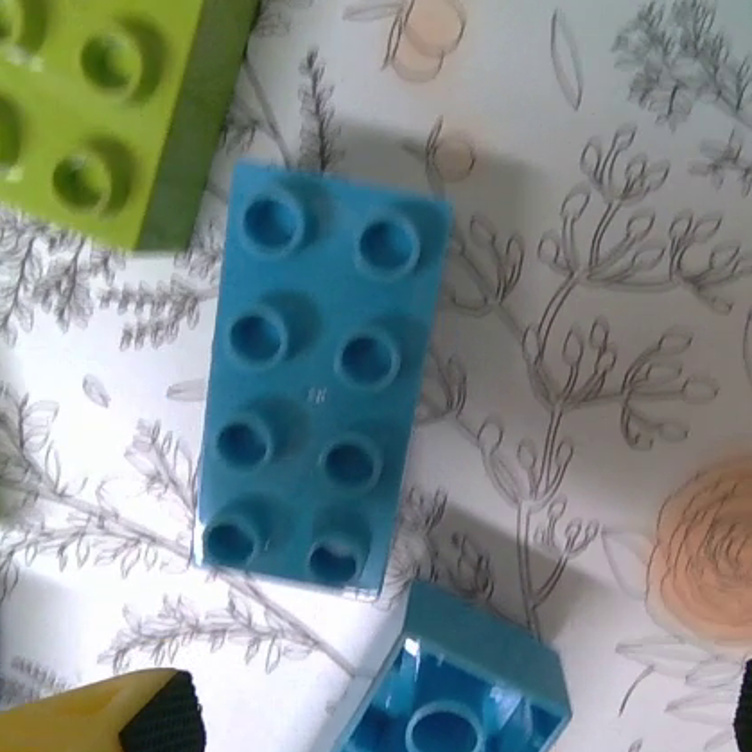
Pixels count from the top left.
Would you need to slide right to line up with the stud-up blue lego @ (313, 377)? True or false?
False.
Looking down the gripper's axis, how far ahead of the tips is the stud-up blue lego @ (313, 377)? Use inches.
I'd say 1.1 in.
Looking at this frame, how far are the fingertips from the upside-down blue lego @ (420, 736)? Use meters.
Around 0.034 m, I'd say.
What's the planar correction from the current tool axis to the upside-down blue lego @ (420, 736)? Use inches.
Shift 0.3 in to the left and 1.1 in down.
